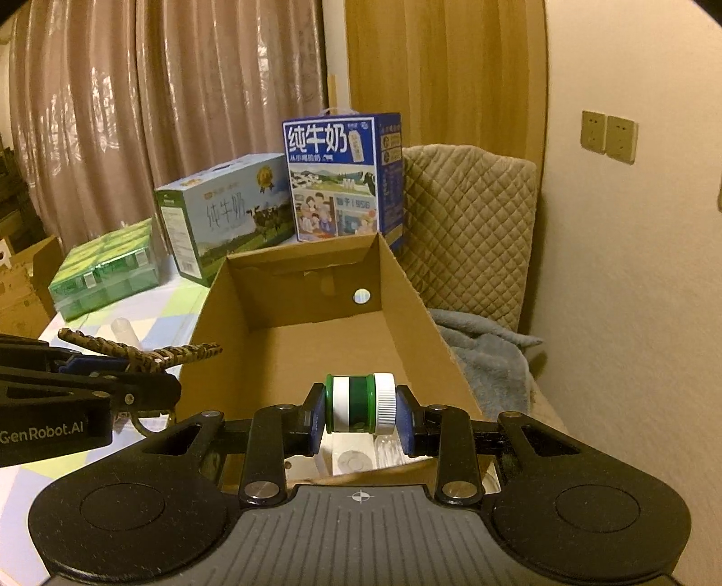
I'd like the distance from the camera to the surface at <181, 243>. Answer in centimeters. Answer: 59.6
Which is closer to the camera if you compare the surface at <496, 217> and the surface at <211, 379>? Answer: surface at <211, 379>
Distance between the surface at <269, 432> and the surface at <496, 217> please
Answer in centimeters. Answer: 79.4
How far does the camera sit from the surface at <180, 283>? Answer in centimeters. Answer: 64.9
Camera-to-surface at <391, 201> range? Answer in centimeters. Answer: 62.1
